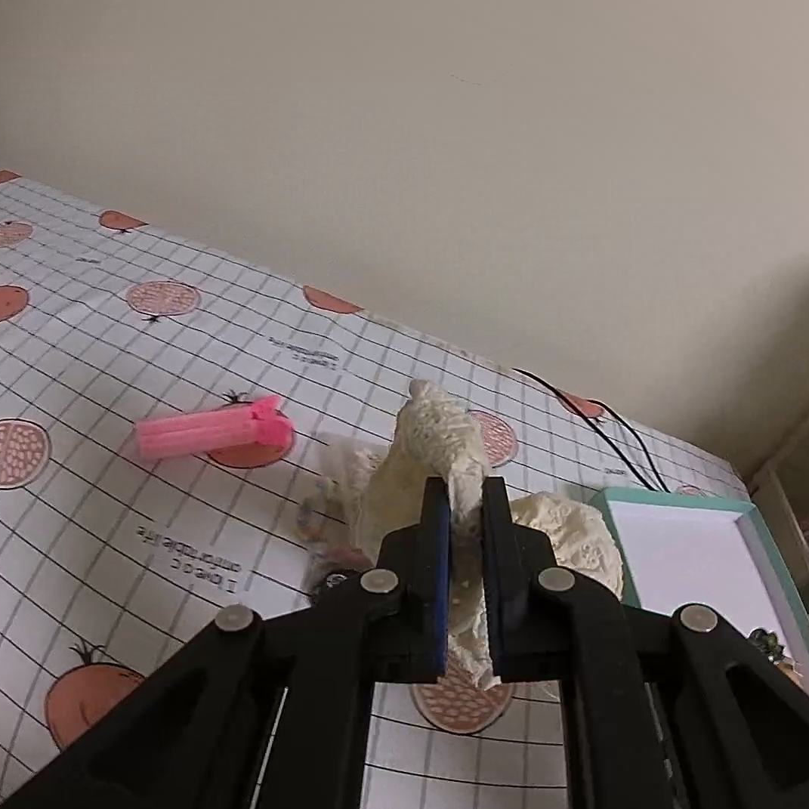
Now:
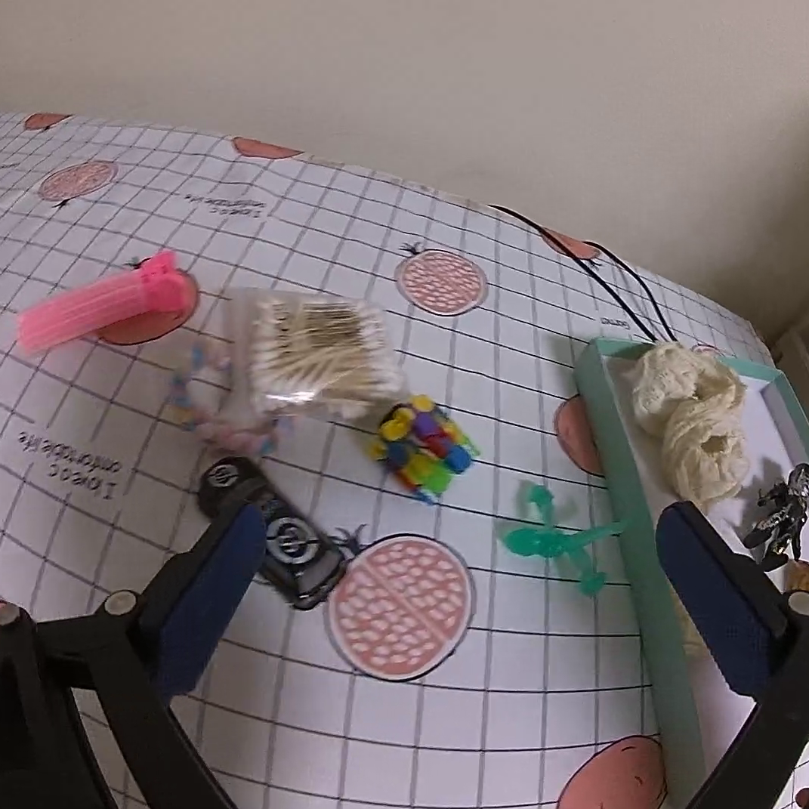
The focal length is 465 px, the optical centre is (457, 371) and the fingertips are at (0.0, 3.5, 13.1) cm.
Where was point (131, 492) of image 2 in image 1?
[251, 589]
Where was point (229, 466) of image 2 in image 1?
[340, 575]
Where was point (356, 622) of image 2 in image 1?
[434, 692]
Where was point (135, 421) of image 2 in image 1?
[251, 533]
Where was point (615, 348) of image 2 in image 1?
[619, 494]
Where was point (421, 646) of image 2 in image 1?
[480, 710]
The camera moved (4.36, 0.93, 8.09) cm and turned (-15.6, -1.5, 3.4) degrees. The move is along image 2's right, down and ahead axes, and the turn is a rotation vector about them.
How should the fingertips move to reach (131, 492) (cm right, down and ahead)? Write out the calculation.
Same point in image 1: (251, 589)
Lens distortion: too large to triangulate
Depth ≈ 16.4 cm
Right of the camera ≈ -14.5 cm
Down from the camera ≈ 5.4 cm
From the fingertips = (right, down, depth) - fingertips = (-14.5, 5.4, 16.4) - (0.0, 3.5, 13.1) = (-14.5, 1.9, 3.3) cm
Between the fingers? no
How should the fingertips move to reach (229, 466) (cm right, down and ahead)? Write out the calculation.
Same point in image 1: (340, 575)
Lens distortion: too large to triangulate
Depth ≈ 17.5 cm
Right of the camera ≈ -9.6 cm
Down from the camera ≈ 4.0 cm
From the fingertips = (right, down, depth) - fingertips = (-9.6, 4.0, 17.5) - (0.0, 3.5, 13.1) = (-9.6, 0.5, 4.4) cm
Between the fingers? no
